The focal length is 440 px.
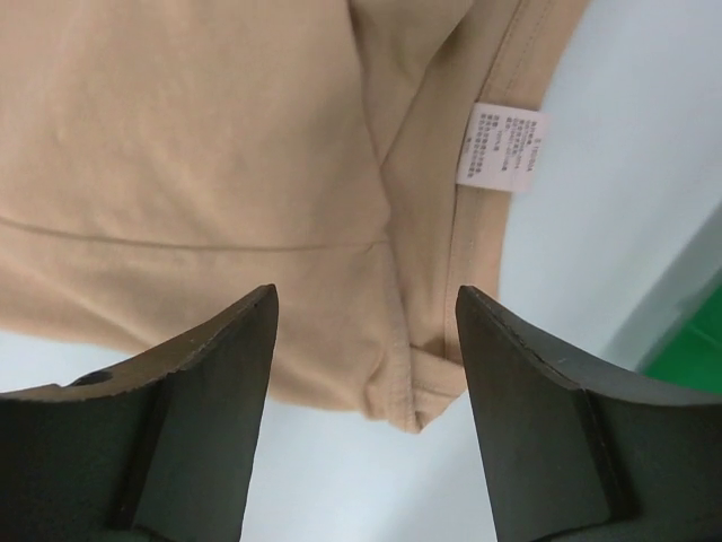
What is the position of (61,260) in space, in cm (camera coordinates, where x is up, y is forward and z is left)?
(-1.2, 18.7, 12.9)

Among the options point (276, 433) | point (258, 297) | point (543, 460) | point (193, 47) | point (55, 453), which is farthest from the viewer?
point (276, 433)

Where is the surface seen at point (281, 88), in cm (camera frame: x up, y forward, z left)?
(5.3, 16.4, 3.1)

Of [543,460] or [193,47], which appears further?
[193,47]

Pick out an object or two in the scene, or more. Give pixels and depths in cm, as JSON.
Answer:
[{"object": "white label", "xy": [500, 147], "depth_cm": 17.9}]

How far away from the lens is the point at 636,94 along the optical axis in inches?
7.05

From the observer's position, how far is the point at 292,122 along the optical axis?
0.553ft

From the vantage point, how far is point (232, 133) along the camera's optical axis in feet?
0.56

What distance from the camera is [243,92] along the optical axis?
0.17m

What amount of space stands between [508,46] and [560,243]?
0.09 metres

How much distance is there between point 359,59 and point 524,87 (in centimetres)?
6.5

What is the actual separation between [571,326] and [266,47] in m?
0.18

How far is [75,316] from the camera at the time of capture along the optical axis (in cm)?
19.7

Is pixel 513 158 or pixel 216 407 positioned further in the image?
pixel 513 158

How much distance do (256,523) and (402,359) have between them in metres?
0.14

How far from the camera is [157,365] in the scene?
0.07 meters

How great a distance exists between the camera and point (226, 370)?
9.1 cm

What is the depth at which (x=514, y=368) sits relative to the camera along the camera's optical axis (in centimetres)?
8.6
